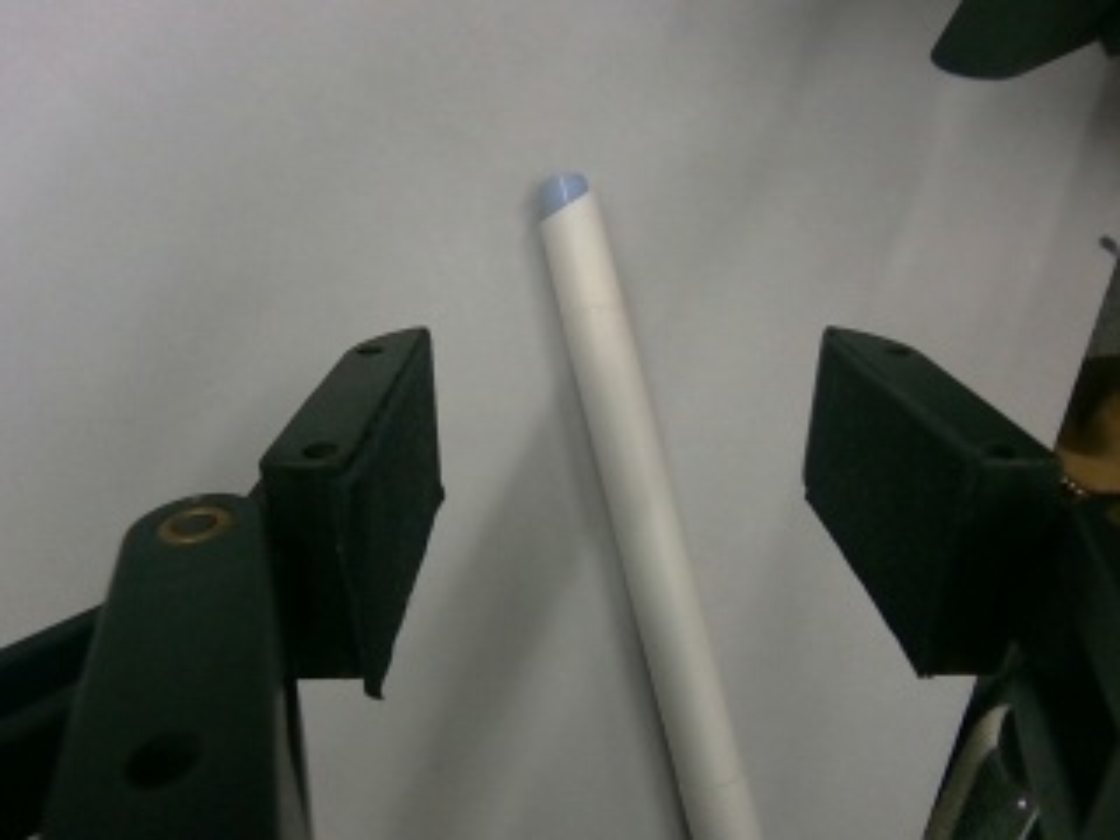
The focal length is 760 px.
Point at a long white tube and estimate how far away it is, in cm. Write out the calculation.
Position in the image: (593, 302)
Edge pixels: (613, 518), (674, 503)
Size in the image = √((674 - 613)² + (518 - 503)²) = 63 px
Actual size ≈ 1.2 cm
Depth = focal length · actual size / size in the image = 760 · 1.2 / 63 = 14.5 cm
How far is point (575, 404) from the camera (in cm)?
15.6
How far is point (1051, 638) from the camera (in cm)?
7.2
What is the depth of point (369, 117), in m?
0.157
